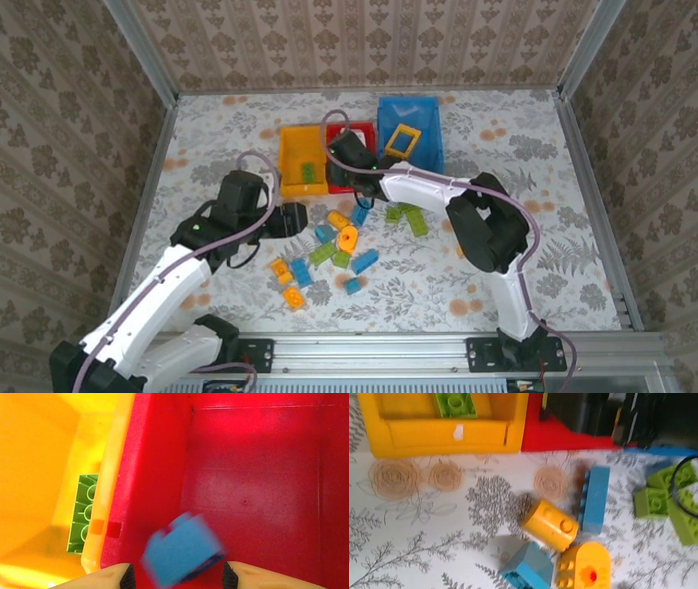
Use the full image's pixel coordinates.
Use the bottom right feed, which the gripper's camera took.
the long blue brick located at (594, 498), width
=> 0.024 m
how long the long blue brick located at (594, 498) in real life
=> 0.070 m
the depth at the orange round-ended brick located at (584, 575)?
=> 0.252 m
